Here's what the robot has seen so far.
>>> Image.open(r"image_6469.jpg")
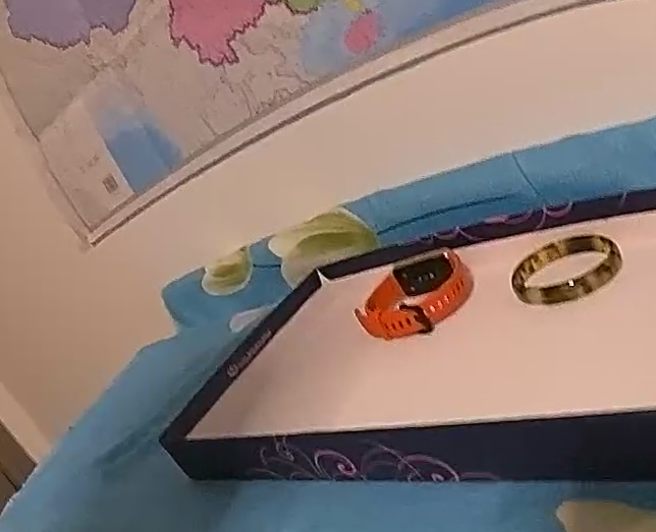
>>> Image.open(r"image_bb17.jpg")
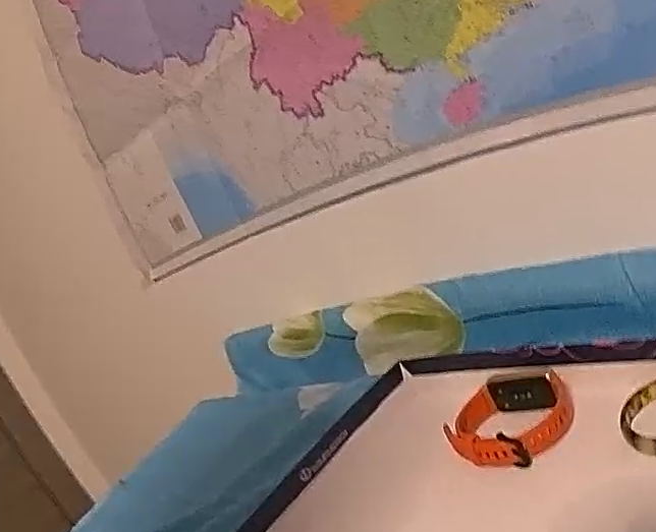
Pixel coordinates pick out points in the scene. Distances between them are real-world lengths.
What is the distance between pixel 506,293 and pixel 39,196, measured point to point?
Roughly 30.8 in
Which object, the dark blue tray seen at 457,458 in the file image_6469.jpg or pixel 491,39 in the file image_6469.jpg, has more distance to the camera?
Pixel 491,39 in the file image_6469.jpg
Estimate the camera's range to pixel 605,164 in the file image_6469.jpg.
Roughly 15.5 in
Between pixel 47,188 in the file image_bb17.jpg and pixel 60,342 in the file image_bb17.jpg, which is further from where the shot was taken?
Pixel 60,342 in the file image_bb17.jpg
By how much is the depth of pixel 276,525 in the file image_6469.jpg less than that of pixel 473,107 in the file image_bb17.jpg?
6.3 in
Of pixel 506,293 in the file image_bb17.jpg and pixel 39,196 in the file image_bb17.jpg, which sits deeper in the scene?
Pixel 39,196 in the file image_bb17.jpg
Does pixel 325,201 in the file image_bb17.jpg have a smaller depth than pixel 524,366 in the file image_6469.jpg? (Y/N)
N
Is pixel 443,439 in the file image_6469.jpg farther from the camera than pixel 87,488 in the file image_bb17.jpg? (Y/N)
N
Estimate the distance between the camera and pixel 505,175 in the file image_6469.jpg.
Roughly 17.6 in
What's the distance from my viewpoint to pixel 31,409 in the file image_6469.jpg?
Roughly 52.6 in
